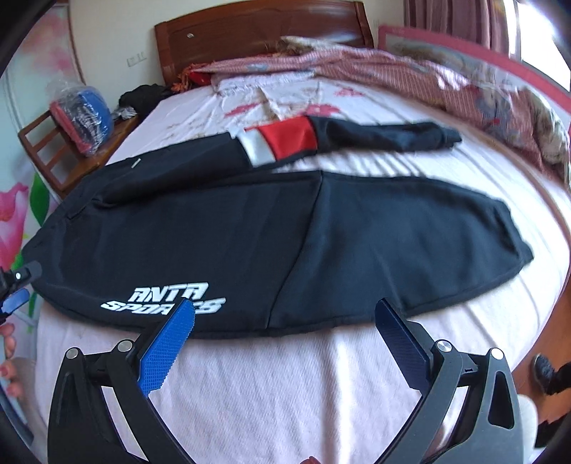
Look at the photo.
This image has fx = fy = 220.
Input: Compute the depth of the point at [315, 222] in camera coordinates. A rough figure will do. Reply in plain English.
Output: The distance from the camera to the point at [315, 222] is 0.22 m.
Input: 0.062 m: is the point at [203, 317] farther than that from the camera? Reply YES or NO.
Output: YES.
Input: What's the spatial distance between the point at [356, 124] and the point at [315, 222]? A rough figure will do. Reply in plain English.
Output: The estimated distance from the point at [315, 222] to the point at [356, 124] is 0.19 m.
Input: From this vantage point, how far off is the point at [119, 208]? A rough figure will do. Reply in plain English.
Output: The point at [119, 208] has a depth from the camera of 0.27 m.
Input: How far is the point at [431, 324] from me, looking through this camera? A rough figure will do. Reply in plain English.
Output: In camera coordinates, the point at [431, 324] has a depth of 0.15 m.
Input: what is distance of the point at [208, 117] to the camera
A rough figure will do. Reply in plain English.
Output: In this image, the depth of the point at [208, 117] is roughly 0.53 m.
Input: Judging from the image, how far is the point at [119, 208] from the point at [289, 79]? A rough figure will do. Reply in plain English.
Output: Measured point to point, the point at [119, 208] and the point at [289, 79] are 0.85 m apart.
